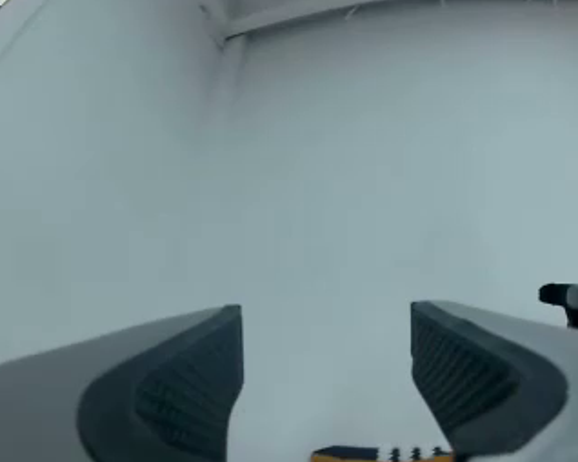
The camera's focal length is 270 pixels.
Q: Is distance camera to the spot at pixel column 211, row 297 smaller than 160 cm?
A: Yes
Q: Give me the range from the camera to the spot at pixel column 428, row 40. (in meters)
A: 1.136 m
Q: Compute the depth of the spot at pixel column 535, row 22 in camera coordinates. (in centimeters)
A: 91.5 cm
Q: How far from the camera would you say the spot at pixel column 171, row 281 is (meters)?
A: 1.223 m
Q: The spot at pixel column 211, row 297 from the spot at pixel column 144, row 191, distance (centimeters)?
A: 51.5 cm
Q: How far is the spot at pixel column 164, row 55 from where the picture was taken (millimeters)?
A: 1115 mm
